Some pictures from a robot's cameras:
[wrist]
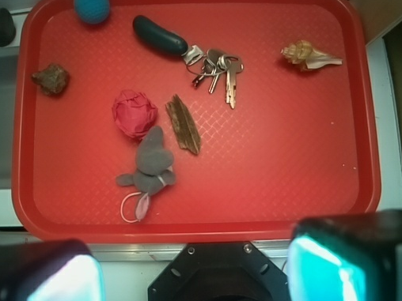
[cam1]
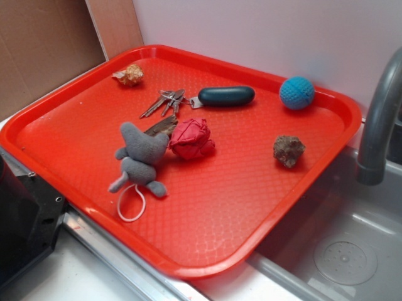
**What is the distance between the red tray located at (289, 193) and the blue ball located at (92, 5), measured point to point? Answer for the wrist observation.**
12.2 inches.

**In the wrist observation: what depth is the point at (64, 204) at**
11.3 inches.

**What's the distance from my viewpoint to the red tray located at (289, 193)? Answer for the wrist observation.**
11.6 inches.

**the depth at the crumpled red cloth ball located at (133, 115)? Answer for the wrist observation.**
11.0 inches.

